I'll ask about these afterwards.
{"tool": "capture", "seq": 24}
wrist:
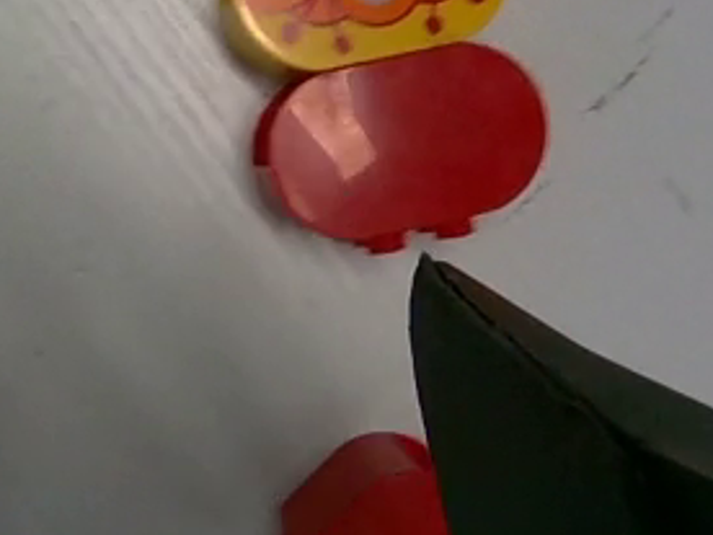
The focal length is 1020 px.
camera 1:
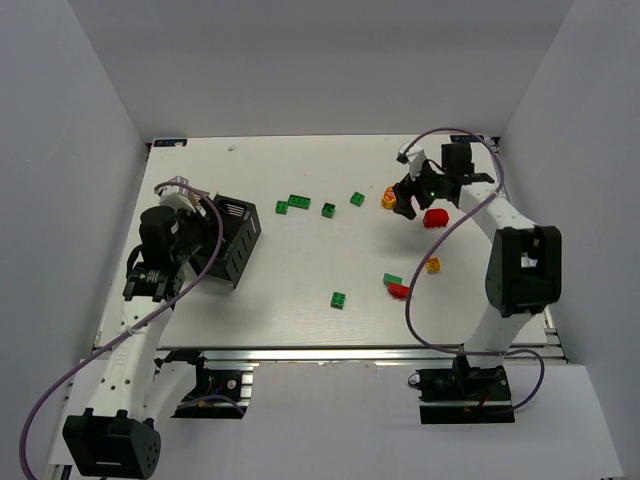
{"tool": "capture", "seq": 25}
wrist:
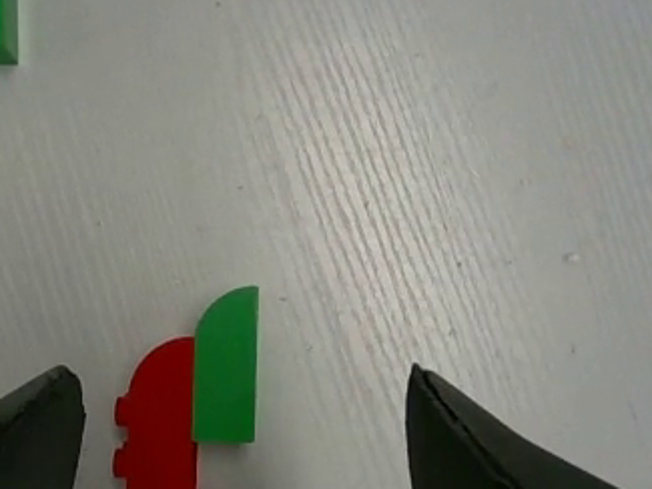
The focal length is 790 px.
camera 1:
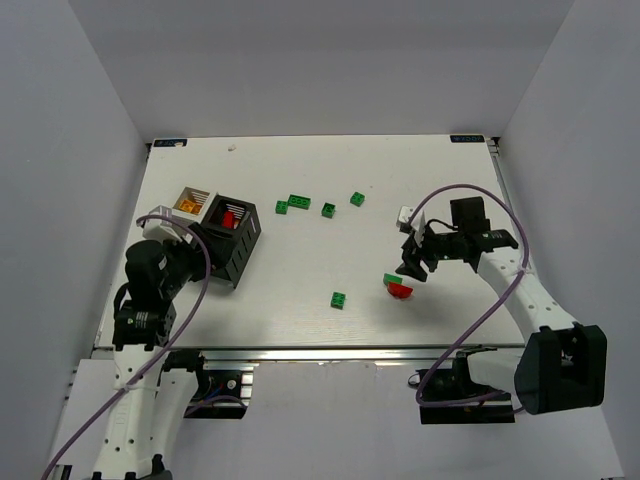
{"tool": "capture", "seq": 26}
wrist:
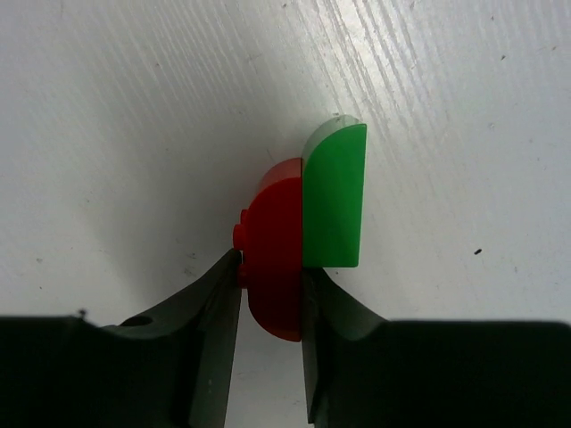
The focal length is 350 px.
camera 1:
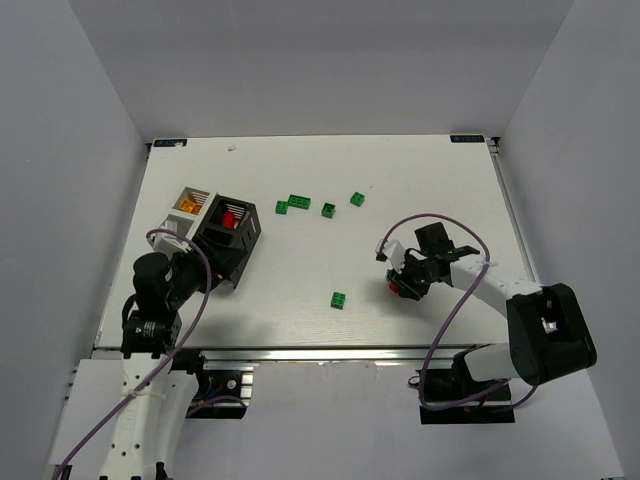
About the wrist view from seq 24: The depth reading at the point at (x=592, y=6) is 265 mm.
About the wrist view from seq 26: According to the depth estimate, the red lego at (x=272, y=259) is 118 mm from the camera.
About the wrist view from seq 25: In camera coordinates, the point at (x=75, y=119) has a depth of 269 mm.
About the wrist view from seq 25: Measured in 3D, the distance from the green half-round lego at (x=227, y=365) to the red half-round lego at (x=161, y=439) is 30 mm.
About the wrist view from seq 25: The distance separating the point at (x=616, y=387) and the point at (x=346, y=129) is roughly 131 mm.
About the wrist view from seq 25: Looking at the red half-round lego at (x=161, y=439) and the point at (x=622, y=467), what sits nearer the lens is the red half-round lego at (x=161, y=439).
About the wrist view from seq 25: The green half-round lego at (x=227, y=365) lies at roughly 234 mm from the camera.
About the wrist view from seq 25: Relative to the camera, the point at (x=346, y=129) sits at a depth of 279 mm.
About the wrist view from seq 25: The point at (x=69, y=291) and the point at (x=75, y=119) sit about 60 mm from each other.
